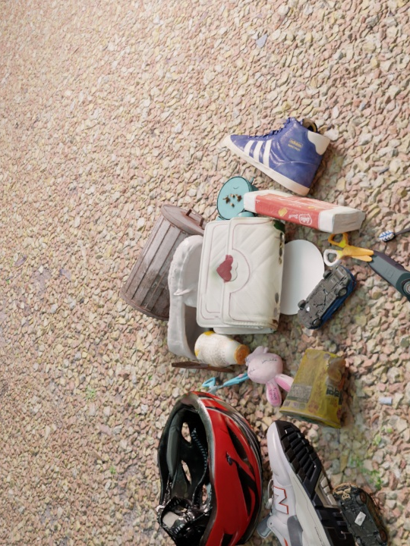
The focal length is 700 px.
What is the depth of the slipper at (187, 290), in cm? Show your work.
Opposite edges: (191, 235), (189, 360)
Real size across the line of sight ~ 23.1 cm
Size in the image = sqrt((191 - 189)**2 + (360 - 235)**2) = 125 px
Distance from the camera = focal length * real size / size in the image = 700 * 23.1 / 125 = 129.4 cm
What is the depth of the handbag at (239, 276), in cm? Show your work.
Opposite edges: (239, 217), (239, 334)
Real size across the line of sight ~ 20.6 cm
Size in the image = 334 - 217 = 117 px
Distance from the camera = focal length * real size / size in the image = 700 * 20.6 / 117 = 123.2 cm
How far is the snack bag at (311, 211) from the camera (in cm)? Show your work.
Opposite edges: (242, 198), (361, 225)
Real size across the line of sight ~ 21.2 cm
Size in the image = sqrt((361 - 242)**2 + (225 - 198)**2) = 122 px
Distance from the camera = focal length * real size / size in the image = 700 * 21.2 / 122 = 121.6 cm
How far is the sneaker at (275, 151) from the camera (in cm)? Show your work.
Opposite edges: (224, 139), (309, 189)
Real size across the line of sight ~ 18.1 cm
Size in the image = sqrt((309 - 224)**2 + (189 - 139)**2) = 99 px
Distance from the camera = focal length * real size / size in the image = 700 * 18.1 / 99 = 128.0 cm
